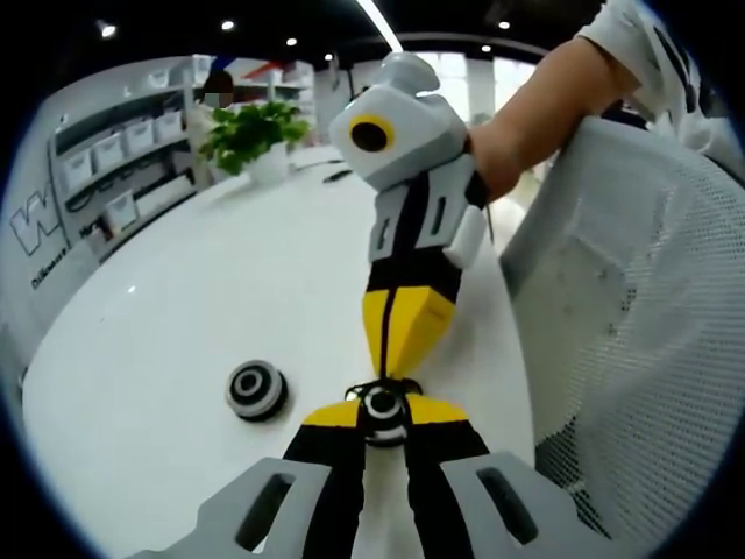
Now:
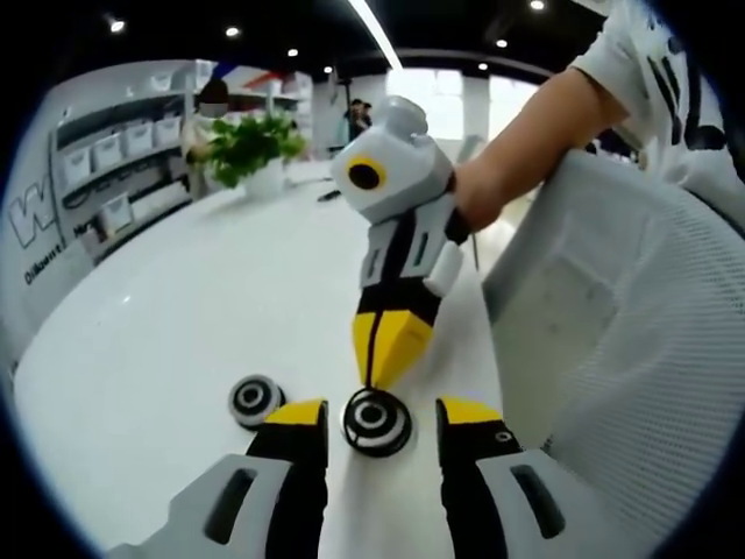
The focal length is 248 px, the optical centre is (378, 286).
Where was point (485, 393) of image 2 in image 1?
[510, 377]
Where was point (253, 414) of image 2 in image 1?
[251, 403]
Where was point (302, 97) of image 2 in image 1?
[303, 85]
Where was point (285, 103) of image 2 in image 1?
[287, 91]
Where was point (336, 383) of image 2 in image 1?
[346, 369]
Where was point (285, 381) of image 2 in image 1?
[287, 366]
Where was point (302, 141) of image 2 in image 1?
[305, 125]
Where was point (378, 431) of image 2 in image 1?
[394, 424]
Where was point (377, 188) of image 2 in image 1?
[385, 149]
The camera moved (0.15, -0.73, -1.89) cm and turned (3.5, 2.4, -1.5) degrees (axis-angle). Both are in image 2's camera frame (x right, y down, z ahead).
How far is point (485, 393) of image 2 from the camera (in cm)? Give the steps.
Same point in image 1: (510, 377)
Lens distortion: too large to triangulate
Depth ≈ 16.3 cm
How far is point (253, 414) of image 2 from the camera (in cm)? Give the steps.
Same point in image 1: (251, 403)
Lens distortion: too large to triangulate
Depth ≈ 13.4 cm
